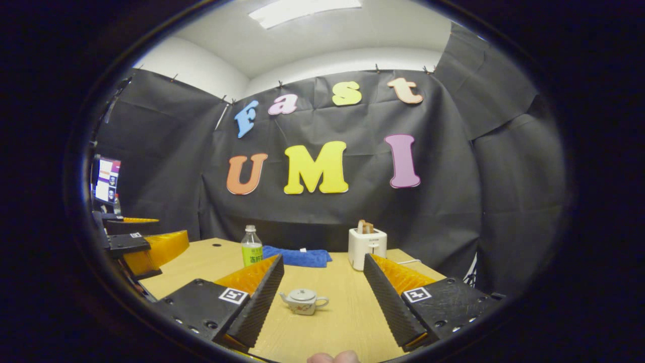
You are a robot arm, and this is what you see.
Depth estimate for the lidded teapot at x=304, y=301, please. 26.6 centimetres
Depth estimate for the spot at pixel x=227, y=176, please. 107.2 centimetres
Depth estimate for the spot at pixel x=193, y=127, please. 101.8 centimetres
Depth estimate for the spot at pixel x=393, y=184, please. 73.2 centimetres
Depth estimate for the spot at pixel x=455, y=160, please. 63.0 centimetres
